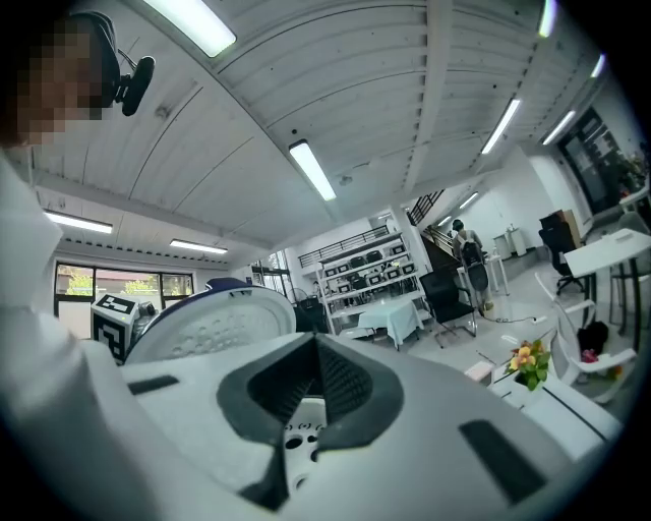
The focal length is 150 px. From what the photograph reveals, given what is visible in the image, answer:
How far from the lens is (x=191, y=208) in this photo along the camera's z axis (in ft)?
6.34

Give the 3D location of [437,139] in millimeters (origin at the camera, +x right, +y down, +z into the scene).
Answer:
(1947, -1930, 1709)

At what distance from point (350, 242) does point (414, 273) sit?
2528 millimetres

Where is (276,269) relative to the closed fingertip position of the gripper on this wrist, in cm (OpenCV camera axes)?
(-128.0, 24.1, 468.0)

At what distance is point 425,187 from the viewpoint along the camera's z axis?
2934 mm

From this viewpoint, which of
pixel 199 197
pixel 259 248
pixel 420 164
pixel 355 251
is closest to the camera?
pixel 199 197

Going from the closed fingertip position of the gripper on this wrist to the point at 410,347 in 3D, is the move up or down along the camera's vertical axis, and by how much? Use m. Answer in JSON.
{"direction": "down", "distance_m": 1.222}

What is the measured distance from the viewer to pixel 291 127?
133.7 cm

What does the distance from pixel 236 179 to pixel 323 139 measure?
123.5cm

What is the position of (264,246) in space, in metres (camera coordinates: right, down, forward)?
(-1.355, -0.344, 3.910)

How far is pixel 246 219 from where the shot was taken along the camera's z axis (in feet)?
9.02

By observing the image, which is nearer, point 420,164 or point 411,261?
point 420,164

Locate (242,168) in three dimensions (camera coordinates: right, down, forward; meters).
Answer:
(-0.926, -1.147, 1.653)

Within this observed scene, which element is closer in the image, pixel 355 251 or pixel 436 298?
pixel 436 298

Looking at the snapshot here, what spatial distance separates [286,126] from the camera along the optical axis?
1.31 m

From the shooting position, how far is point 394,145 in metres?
1.82

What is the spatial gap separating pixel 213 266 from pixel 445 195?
727.7cm

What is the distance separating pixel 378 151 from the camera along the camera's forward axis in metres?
1.92

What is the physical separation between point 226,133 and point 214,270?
12.738 feet

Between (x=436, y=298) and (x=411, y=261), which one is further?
(x=411, y=261)

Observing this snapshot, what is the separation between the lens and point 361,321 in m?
2.30

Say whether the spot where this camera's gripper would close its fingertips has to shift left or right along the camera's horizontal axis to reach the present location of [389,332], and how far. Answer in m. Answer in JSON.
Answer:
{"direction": "right", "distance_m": 0.945}

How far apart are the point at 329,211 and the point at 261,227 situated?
4.900ft

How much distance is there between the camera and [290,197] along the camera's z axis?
8.287 feet

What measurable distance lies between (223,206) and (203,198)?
1.124 feet

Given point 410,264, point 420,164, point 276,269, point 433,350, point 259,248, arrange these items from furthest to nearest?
1. point 276,269
2. point 259,248
3. point 410,264
4. point 420,164
5. point 433,350

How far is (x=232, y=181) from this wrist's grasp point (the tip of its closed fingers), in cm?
230.8
